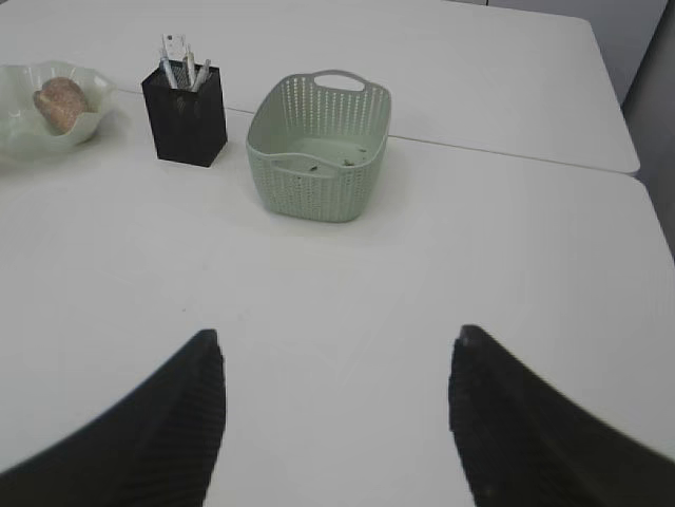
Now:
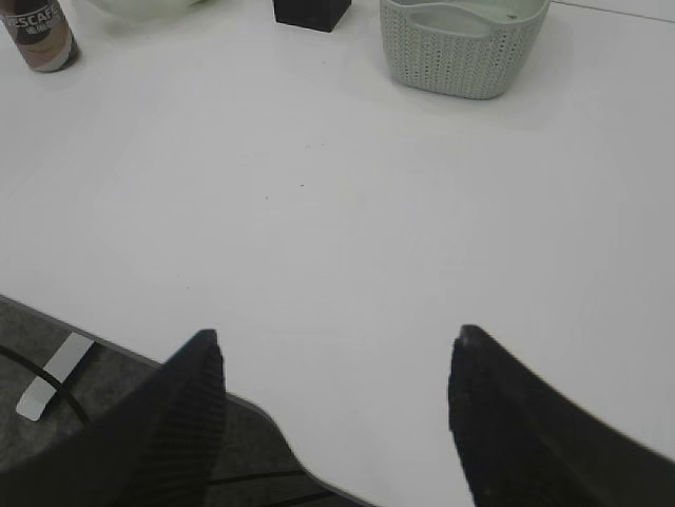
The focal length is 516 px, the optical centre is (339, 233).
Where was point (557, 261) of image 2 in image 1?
[405, 360]
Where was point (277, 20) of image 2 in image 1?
[159, 157]
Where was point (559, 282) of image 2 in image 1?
[407, 379]
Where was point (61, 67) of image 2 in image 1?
out of view
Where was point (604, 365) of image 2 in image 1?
[445, 449]
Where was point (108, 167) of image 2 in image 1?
out of view
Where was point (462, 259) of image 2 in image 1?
[328, 367]
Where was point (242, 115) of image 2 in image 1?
[126, 248]
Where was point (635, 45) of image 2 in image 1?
[458, 172]
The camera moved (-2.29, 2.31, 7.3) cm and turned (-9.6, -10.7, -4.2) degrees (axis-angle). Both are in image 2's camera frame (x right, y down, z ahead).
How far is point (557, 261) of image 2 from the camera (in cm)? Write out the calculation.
Match in image 1: (405, 360)
Lens distortion: small
With the camera's turn undone = (405, 360) rotated by (9.6, 10.7, 4.2) degrees = (497, 282)
Shift in x = 497 - 557 = -60 px
Pixels from centre = 497 - 339 = 158 px
Depth = (focal length * move right - pixels from centre * move ahead) / shift = (516 * (-2.29) - 158 * 7.3) / (-60) = (-1181.64 - 1153.4) / (-60) = -2335.04 / (-60) = 38.9 cm
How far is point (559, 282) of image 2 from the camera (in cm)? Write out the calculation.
Match in image 1: (407, 379)
Lens distortion: small
With the camera's turn undone = (407, 379) rotated by (9.6, 10.7, 4.2) degrees = (497, 301)
Shift in x = 497 - 559 = -62 px
Pixels from centre = 497 - 339 = 158 px
Depth = (focal length * move right - pixels from centre * move ahead) / shift = (516 * (-2.29) - 158 * 7.3) / (-62) = (-1181.64 - 1153.4) / (-62) = -2335.04 / (-62) = 37.7 cm
